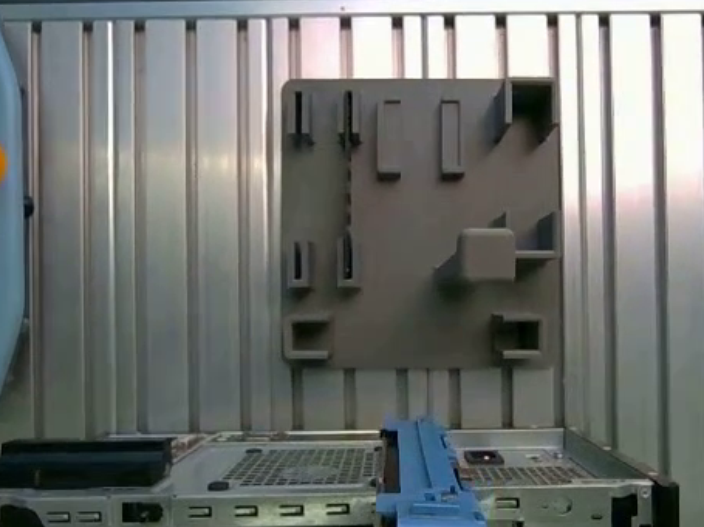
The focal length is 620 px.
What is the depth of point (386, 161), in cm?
44.6
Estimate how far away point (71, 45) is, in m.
0.463
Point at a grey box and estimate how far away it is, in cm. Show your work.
Position in the image: (421, 183)
Edges: (421, 81), (421, 367)
Apparent span = 367 − 81 = 286 px
True span ≈ 21.2 cm
Distance from the camera = focal length × true span / apparent span = 620 × 21.2 / 286 = 46.0 cm
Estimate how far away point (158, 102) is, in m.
0.463
